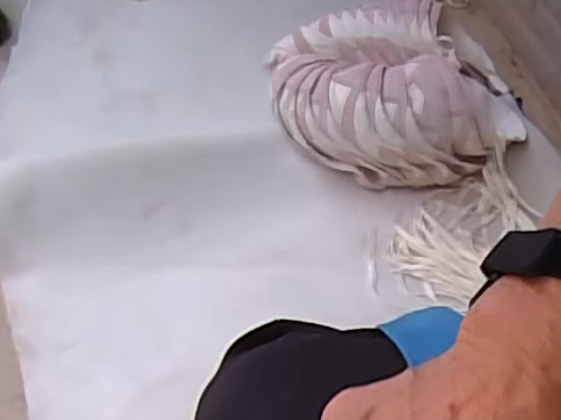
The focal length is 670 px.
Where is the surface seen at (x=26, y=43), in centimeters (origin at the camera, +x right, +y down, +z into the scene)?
(-44.9, -30.6, 130.0)

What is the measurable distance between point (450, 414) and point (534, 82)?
1023 mm

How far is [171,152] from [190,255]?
156 mm

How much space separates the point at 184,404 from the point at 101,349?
132 mm

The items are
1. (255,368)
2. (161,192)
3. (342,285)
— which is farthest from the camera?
(161,192)

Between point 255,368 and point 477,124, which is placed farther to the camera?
point 477,124

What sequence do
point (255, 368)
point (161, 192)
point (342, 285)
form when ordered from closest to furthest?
point (255, 368) → point (342, 285) → point (161, 192)

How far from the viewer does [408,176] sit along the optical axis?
923mm

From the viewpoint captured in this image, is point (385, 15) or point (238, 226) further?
point (385, 15)

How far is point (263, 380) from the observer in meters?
0.322

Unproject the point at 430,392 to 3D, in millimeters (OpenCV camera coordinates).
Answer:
(50, 61, 221)

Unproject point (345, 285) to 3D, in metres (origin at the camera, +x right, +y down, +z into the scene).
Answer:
(0.087, 0.097, 0.866)

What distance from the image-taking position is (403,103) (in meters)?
0.863

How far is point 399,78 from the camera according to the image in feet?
2.887

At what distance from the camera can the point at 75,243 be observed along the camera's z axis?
3.102ft

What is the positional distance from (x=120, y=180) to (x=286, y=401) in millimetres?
714

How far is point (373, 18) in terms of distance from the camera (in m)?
1.052

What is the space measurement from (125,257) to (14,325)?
0.147 m

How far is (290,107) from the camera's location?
0.944m

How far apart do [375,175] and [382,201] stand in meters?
0.042

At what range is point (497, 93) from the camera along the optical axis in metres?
1.051

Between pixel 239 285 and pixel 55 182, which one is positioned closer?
pixel 239 285

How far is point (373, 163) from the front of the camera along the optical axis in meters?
0.918
